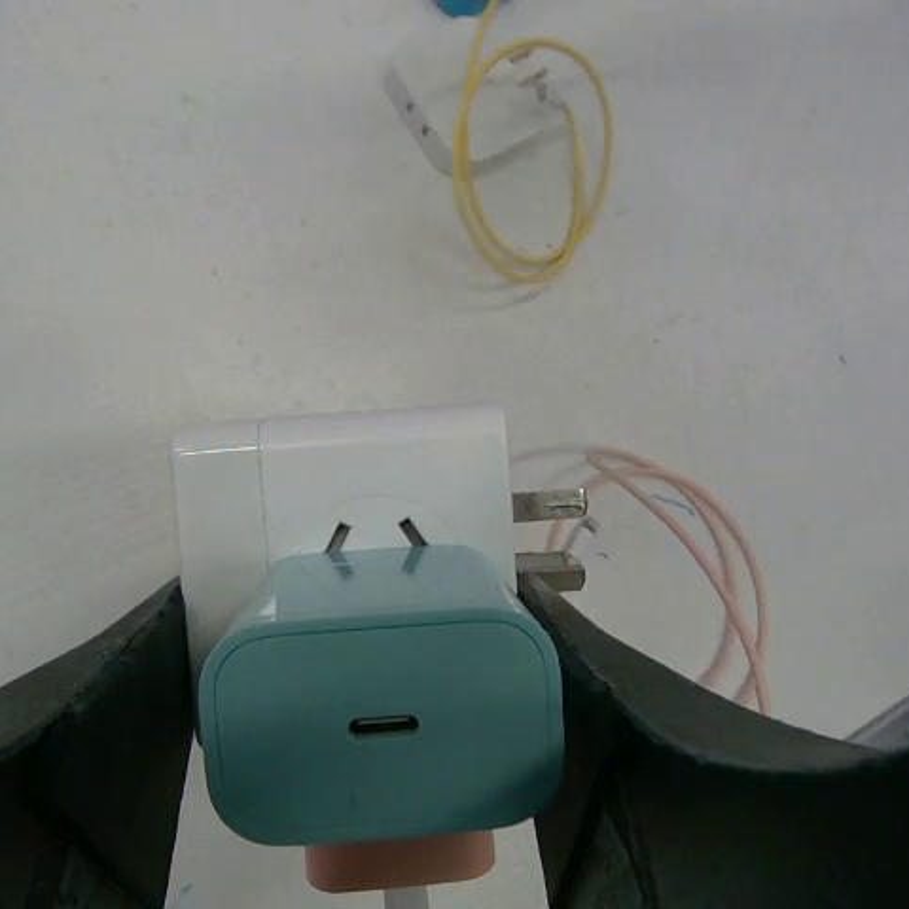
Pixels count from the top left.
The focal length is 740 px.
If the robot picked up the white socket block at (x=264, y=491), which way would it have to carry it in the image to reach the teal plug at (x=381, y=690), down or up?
down

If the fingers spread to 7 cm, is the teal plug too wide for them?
no

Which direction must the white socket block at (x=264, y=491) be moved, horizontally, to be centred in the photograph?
right

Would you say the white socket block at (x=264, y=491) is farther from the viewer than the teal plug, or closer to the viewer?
farther

